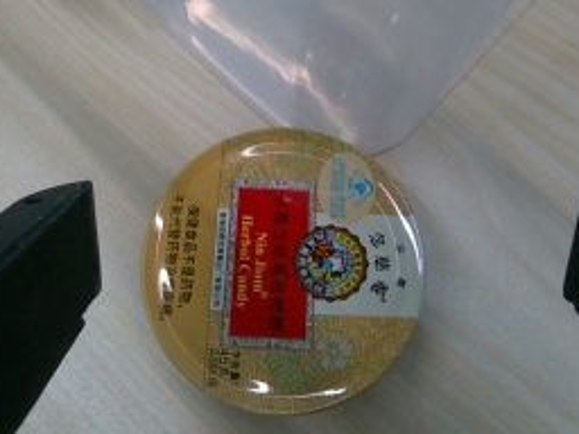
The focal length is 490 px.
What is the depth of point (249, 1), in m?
0.172
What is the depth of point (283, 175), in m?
0.127
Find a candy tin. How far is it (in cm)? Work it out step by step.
Position in the image: (283, 258)
Edge pixels: (143, 271), (421, 271)
Size in the image = 421 - 143 = 278 px
Real size ≈ 6.8 cm
Depth = focal length × real size / size in the image = 490 × 6.8 / 278 = 12.0 cm
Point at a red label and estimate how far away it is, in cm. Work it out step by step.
Position in the image: (268, 292)
Edge pixels: (267, 336), (272, 187)
Size in the image = √((272 - 267)² + (336 - 187)²) = 149 px
Real size ≈ 3.6 cm
Depth = focal length × real size / size in the image = 490 × 3.6 / 149 = 11.8 cm
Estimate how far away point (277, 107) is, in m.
0.159
